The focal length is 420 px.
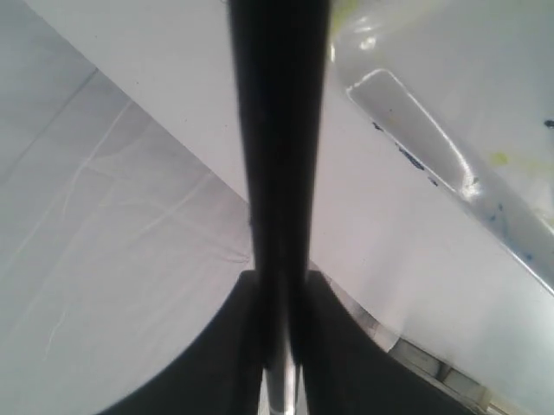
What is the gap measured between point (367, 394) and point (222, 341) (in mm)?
29

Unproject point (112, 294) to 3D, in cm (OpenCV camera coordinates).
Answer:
(-21.2, 13.7, 55.4)

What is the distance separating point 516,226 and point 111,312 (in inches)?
20.37

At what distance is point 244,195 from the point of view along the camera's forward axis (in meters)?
0.550

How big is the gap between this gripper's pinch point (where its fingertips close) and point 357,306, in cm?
97.3

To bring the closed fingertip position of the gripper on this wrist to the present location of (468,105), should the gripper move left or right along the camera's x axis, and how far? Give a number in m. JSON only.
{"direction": "right", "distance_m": 0.057}

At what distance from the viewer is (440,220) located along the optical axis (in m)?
0.230

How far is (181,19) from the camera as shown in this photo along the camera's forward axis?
0.675ft

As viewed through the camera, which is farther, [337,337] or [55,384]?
[55,384]

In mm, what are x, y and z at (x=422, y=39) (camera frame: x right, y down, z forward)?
(41, -42, 120)

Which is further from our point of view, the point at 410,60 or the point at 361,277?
the point at 361,277

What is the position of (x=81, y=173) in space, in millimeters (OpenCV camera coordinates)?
(-219, -17, 483)

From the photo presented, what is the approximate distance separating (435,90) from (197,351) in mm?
105

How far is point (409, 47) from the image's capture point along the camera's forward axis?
12.5cm

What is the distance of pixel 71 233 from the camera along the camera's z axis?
494mm

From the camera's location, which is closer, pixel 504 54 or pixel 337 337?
pixel 337 337

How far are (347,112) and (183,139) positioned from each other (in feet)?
1.014

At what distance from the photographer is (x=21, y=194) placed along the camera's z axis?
445mm

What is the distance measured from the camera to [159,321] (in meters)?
0.620

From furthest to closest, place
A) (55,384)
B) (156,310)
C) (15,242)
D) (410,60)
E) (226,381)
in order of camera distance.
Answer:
(156,310) > (55,384) > (15,242) > (410,60) > (226,381)

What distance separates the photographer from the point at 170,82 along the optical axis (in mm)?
304

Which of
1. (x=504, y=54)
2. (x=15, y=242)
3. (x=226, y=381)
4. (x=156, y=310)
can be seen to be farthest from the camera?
(x=156, y=310)

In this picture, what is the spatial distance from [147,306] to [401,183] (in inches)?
18.97

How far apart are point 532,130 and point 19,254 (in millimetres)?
490

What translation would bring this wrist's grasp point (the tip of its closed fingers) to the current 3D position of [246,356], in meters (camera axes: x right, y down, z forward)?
(-0.007, -0.001, -0.042)

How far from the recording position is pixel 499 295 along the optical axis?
0.281 meters

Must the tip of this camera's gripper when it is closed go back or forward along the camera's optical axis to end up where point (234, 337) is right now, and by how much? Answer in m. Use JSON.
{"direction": "back", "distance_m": 0.037}
